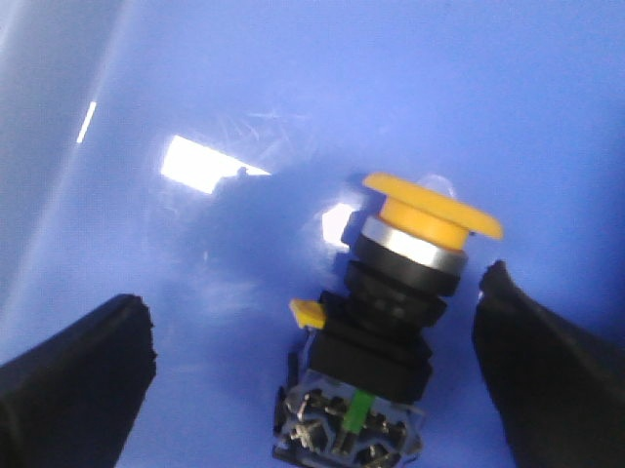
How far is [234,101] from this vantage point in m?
0.142

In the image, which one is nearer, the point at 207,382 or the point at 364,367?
the point at 364,367

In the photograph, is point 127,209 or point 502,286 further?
point 127,209

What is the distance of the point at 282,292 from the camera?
143 millimetres

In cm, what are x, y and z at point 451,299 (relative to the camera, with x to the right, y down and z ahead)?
(4.2, 2.6, 14.5)

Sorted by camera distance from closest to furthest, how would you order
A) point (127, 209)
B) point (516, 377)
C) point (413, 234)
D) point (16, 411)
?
1. point (16, 411)
2. point (516, 377)
3. point (413, 234)
4. point (127, 209)

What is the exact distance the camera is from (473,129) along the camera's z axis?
14.4 centimetres

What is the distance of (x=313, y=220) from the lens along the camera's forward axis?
143 millimetres

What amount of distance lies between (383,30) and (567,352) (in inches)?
3.97

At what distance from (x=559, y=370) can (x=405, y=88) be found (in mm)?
89

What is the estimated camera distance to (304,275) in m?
0.144

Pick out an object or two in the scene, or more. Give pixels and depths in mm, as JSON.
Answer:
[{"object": "button", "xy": [358, 410], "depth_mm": 119}]

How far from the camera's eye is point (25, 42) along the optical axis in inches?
4.46

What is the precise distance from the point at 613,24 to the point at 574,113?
0.029m

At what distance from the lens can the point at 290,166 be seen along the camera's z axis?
0.469ft

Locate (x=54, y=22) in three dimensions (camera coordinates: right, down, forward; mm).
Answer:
(-62, -46, 117)

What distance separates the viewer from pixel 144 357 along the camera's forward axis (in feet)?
0.363

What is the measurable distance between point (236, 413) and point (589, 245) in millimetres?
117
